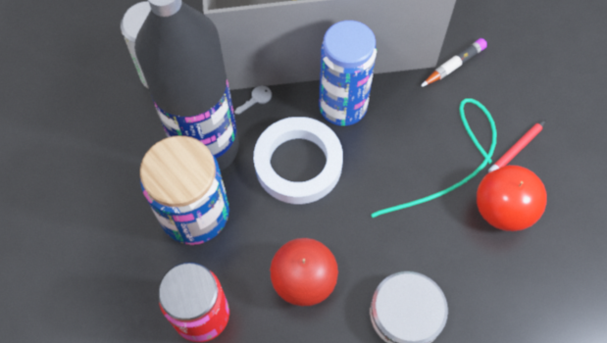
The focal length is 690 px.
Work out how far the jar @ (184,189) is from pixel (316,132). 0.222 metres
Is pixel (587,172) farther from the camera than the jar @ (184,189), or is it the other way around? Pixel (587,172)
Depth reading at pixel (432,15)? 0.861 metres
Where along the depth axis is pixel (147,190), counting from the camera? 0.747 metres
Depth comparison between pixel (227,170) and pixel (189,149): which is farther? Pixel (227,170)
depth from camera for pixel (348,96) 0.857 metres
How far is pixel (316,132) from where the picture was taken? 0.899 metres
